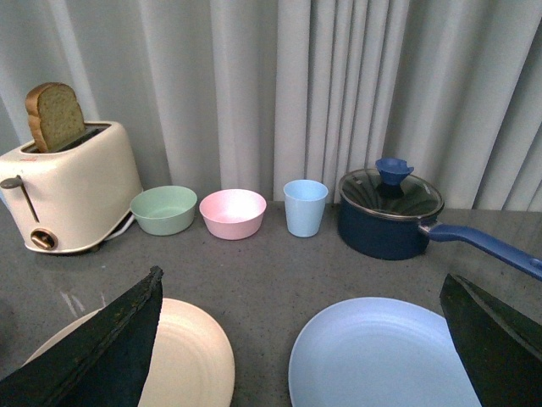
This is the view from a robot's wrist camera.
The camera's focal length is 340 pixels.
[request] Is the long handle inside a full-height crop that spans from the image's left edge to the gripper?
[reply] no
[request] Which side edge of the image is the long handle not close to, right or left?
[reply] left
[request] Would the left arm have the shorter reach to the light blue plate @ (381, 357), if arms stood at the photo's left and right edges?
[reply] no
